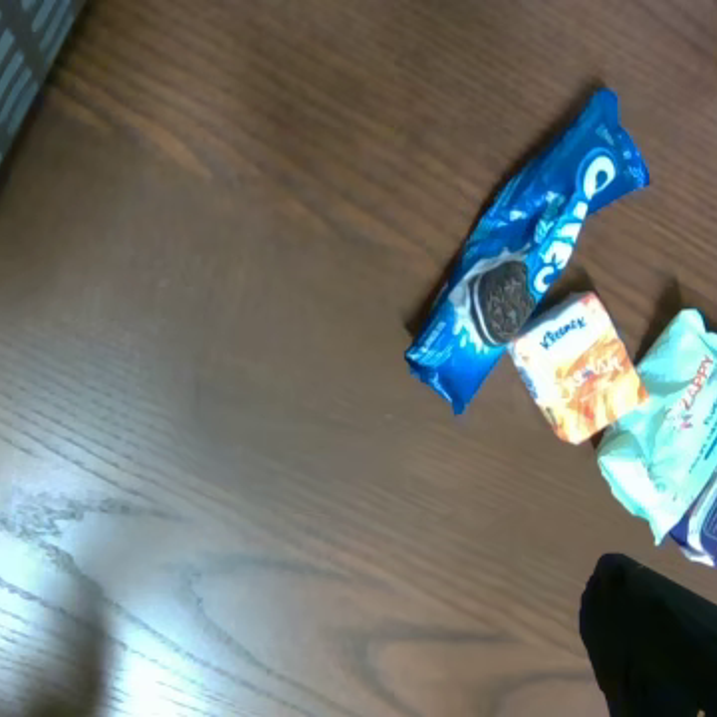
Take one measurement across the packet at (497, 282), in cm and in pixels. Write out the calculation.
Actual size ~ 17.4 cm
Endpoints: (420, 378), (621, 128)
Size in the image = sqrt((621 - 420)**2 + (378 - 128)**2) = 321 px
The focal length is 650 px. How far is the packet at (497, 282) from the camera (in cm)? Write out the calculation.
Depth = focal length * actual size / size in the image = 650 * 17.4 / 321 = 35.2 cm
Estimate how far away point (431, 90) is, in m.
0.365
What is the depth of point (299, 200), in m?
0.363
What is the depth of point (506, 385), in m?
0.389
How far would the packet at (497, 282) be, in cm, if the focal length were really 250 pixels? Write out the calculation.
Depth = focal length * actual size / size in the image = 250 * 17.4 / 321 = 13.6 cm
